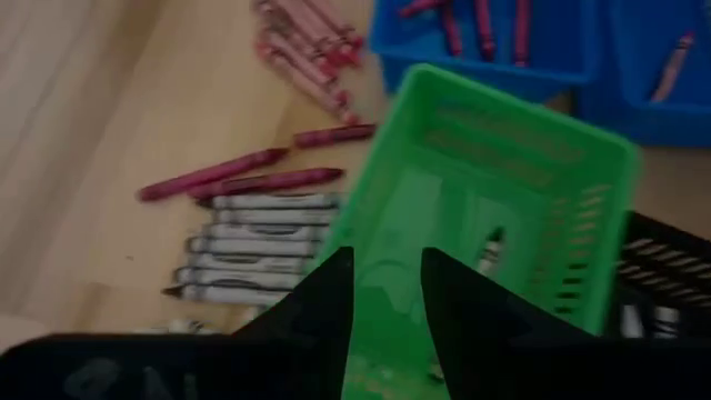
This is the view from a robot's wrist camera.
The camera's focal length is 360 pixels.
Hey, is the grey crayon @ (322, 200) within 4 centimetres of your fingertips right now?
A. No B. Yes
A. No
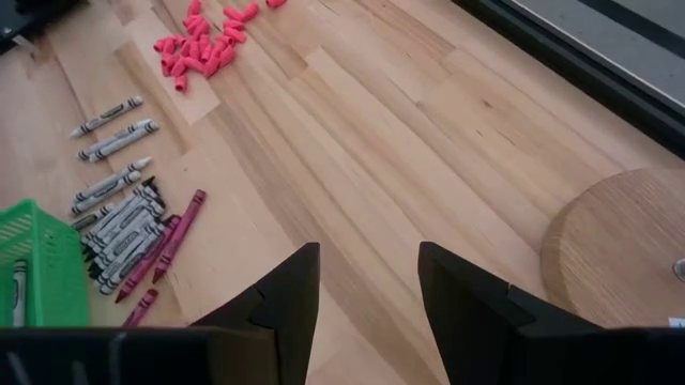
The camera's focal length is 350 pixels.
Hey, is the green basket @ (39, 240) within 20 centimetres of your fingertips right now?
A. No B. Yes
A. No
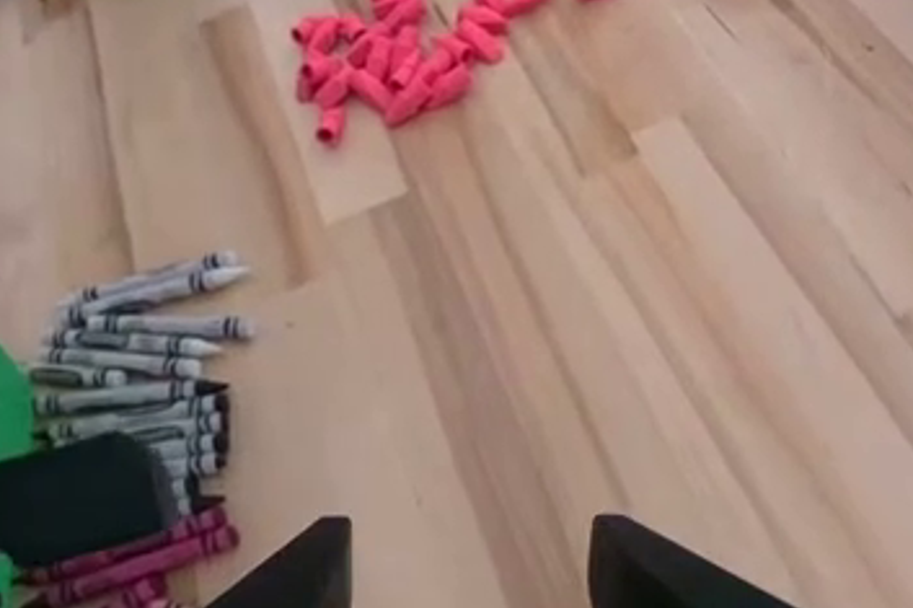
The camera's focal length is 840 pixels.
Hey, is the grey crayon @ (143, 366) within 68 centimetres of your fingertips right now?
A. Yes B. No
A. Yes
